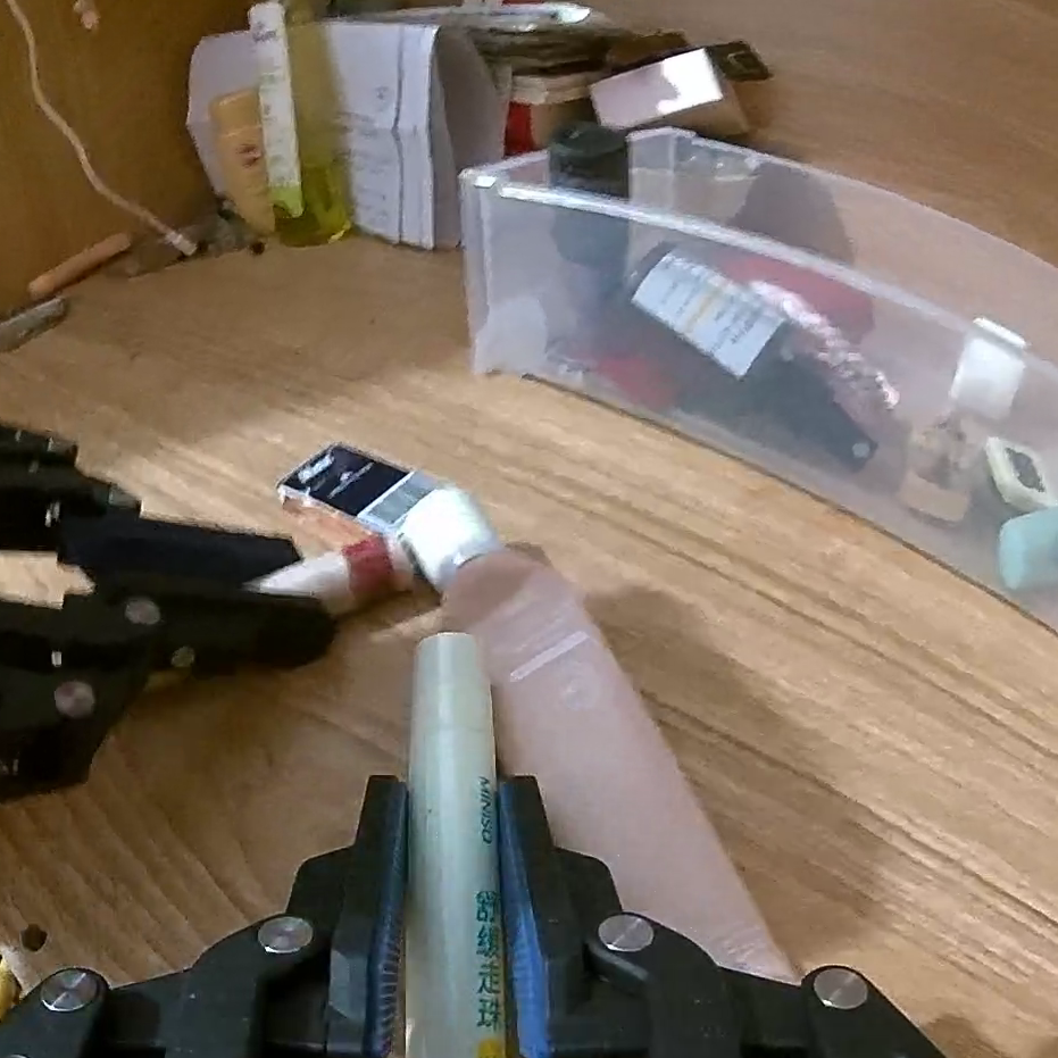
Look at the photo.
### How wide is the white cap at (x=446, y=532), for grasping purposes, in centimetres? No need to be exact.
2 cm, roughly.

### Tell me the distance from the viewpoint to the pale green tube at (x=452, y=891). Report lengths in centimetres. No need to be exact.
It's roughly 11 cm from the lens.

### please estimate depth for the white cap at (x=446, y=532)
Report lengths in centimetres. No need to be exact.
The camera is 17 cm from the white cap at (x=446, y=532).

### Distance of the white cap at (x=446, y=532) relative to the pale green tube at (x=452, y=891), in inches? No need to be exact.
My estimate is 4 in.

